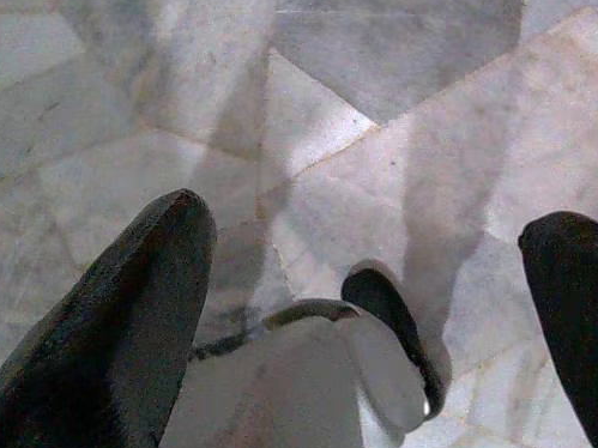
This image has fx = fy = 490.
(1) am i right that pixel x=145, y=176 is further from camera than pixel x=568, y=234
Solution: Yes.
(2) How far is pixel x=201, y=82 away from pixel x=467, y=410?
Solution: 54.1 centimeters.
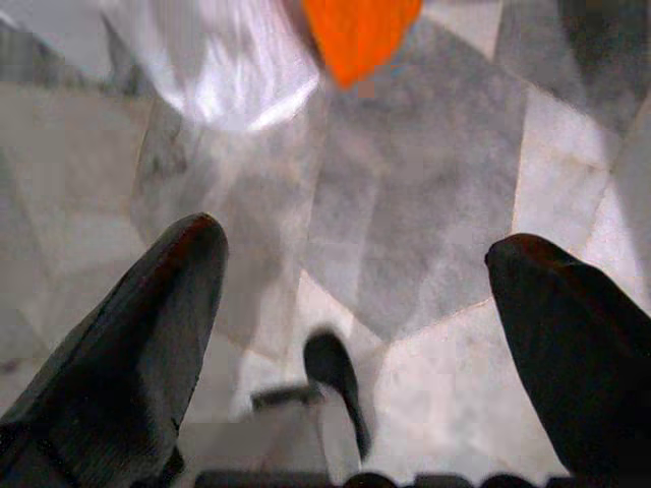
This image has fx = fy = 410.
(3) How far is pixel x=18, y=360 away from pixel x=508, y=195?
Solution: 83.3 centimeters.
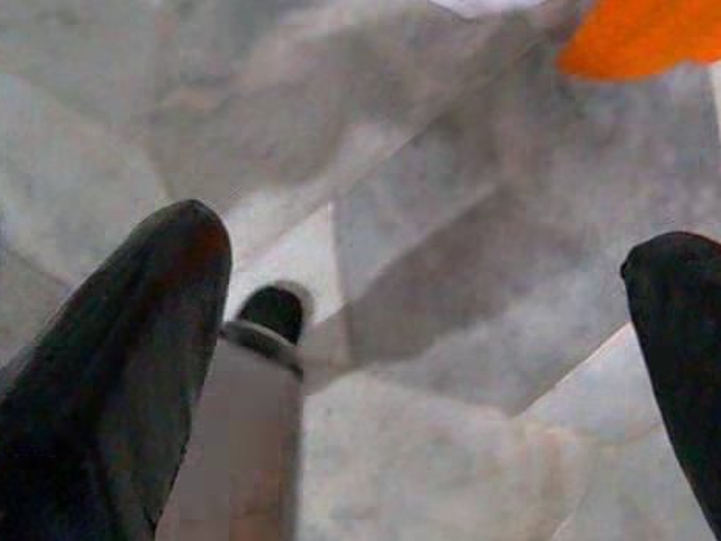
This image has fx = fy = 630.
(4) How far is pixel x=333, y=495 away from pixel x=577, y=537?
Solution: 27.5 centimeters.
